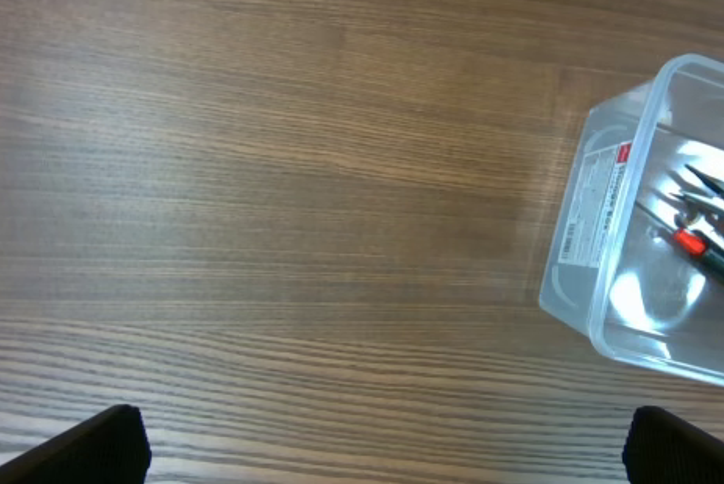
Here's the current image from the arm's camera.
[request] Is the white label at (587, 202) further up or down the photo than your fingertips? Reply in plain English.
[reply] In the photo, the white label at (587, 202) appears further up.
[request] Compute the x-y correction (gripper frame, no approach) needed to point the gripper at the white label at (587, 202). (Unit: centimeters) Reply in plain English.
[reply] The sideways and vertical offset from the gripper's axis to the white label at (587, 202) is 13.3 cm to the right and 4.9 cm down.
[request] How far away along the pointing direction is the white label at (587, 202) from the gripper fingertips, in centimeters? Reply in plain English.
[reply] Counting only the direction the gripper points, the white label at (587, 202) is ahead of the jaw tips by 25.2 cm.
